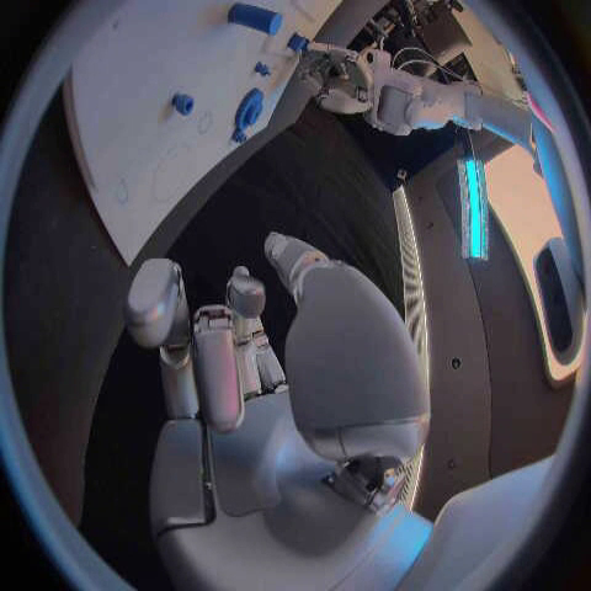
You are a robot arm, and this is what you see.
> Quick one: depth of the surface at column 190, row 176 in mm? Tell me briefly.
The depth is 188 mm.
> Which is closest to the camera between the surface at column 149, row 248 and the surface at column 148, row 214? Tell me briefly.
The surface at column 148, row 214.
> Tell me: the surface at column 168, row 198 or the surface at column 245, row 132, which is nearer the camera? Tell me briefly.
The surface at column 168, row 198 is closer to the camera.
> What distance separates the surface at column 155, row 192 from the camera in mm? Tell me briefly.
Somewhere near 135 mm.
> What's the z-distance of the surface at column 196, row 188 from the camera in mm? Tell me briefly.
243 mm, roughly.
